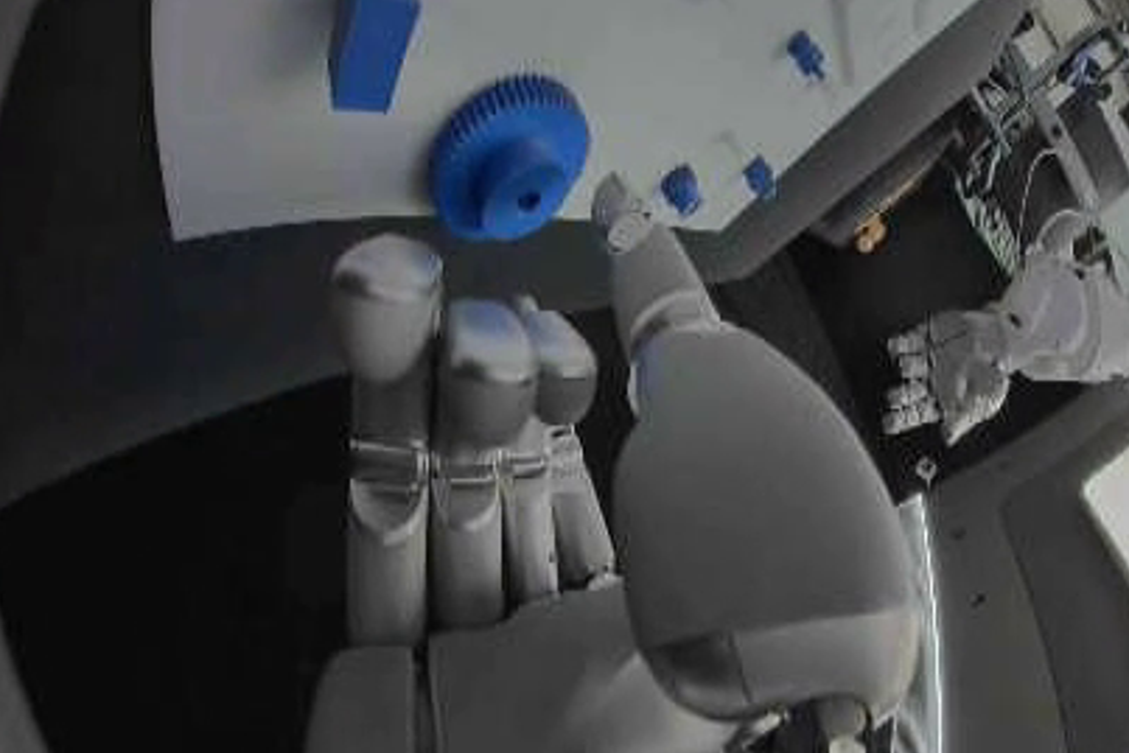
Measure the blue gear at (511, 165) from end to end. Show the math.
Physical size ≈ 4.7 cm
Edges: (511, 79), (511, 239)
Size in pixels = 239 - 79 = 160 px
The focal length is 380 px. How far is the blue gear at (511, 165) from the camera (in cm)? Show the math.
Depth = focal length · physical size / size in pixels = 380 · 4.7 / 160 = 11.2 cm
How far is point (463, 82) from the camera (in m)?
0.094
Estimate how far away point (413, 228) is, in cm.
13.9
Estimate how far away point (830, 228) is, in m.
1.341
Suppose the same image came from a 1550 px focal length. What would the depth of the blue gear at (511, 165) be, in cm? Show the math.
Depth = focal length · physical size / size in pixels = 1550 · 4.7 / 160 = 45.5 cm
